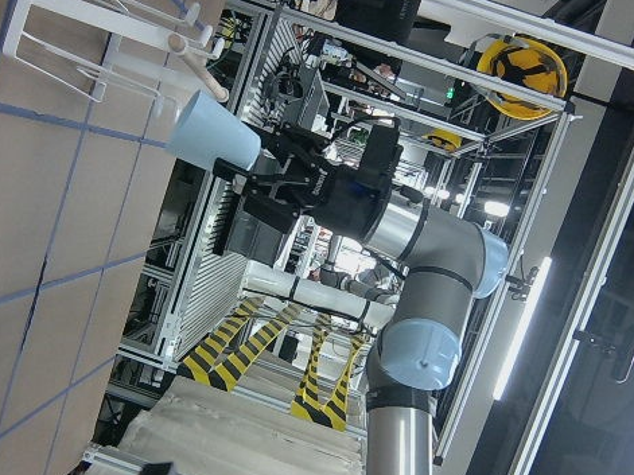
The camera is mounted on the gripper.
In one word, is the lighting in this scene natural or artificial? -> Artificial
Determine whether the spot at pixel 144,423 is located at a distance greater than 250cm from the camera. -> No
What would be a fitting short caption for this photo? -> Robot arm gripping a cup
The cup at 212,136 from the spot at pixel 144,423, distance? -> 152.6cm
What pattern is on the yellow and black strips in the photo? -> Diagonal hazard stripes
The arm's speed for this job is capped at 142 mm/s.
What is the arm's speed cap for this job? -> The arm's speed is capped at 142 mm/s.
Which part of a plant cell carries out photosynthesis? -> The chloroplast
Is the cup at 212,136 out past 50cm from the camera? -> Yes
